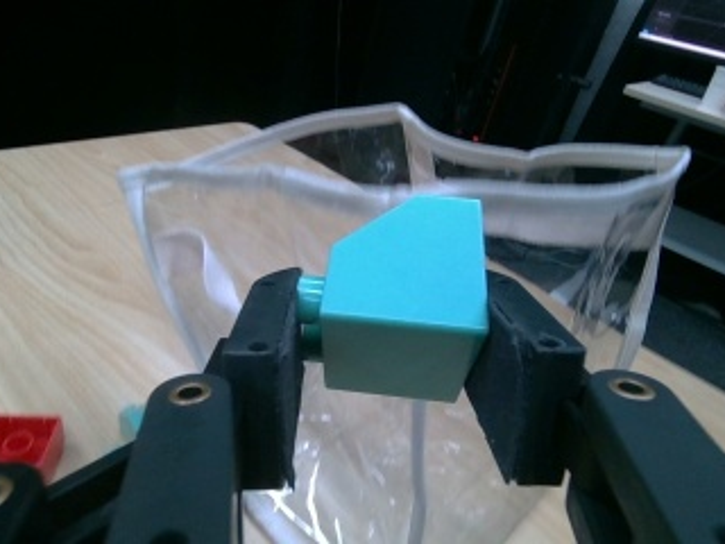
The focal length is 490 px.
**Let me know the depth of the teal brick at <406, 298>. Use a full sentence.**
The distance between the camera and the teal brick at <406, 298> comes out to 91mm.

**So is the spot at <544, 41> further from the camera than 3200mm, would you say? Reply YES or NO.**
NO

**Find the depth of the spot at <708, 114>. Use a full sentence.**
The camera sees the spot at <708, 114> at a depth of 1250mm.

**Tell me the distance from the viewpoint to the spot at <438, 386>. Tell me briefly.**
The camera is separated from the spot at <438, 386> by 99mm.

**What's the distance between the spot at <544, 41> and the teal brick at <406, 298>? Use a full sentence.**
The 3D distance between the spot at <544, 41> and the teal brick at <406, 298> comes to 1928mm.

